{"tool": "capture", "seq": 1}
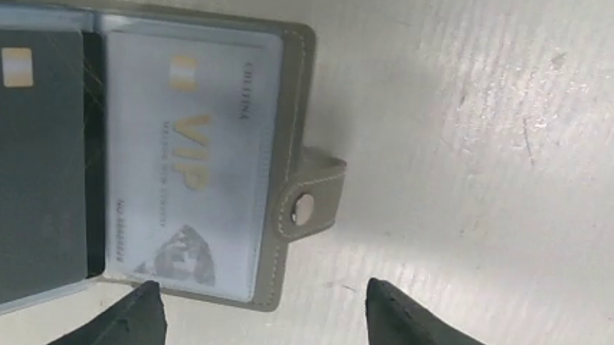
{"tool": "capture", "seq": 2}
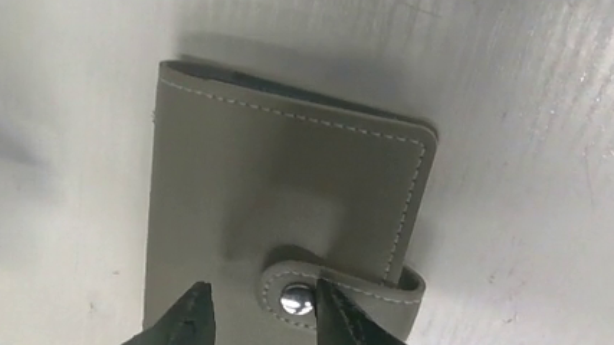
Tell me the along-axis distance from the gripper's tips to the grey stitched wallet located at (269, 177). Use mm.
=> 21
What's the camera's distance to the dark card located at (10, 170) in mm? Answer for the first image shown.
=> 170
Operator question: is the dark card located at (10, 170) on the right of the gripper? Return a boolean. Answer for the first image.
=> false
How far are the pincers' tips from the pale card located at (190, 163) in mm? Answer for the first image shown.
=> 60
